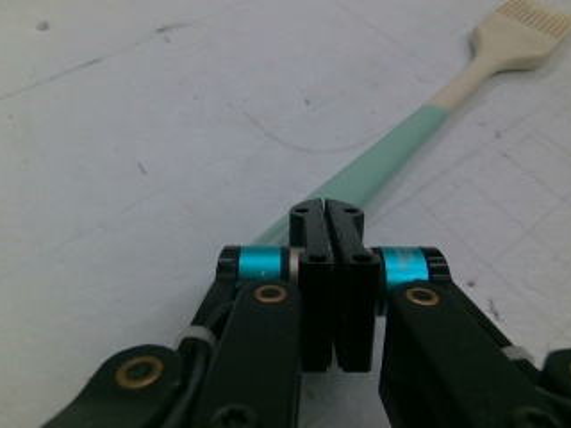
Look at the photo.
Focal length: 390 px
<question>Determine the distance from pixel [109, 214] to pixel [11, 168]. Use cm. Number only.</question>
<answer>4.2</answer>
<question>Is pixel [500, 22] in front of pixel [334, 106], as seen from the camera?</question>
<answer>No.</answer>
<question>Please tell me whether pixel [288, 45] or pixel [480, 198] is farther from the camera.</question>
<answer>pixel [288, 45]</answer>
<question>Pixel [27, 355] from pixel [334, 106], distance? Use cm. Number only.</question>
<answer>12.5</answer>
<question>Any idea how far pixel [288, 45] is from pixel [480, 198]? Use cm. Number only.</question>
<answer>10.2</answer>
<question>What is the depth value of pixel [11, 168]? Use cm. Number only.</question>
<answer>12.9</answer>
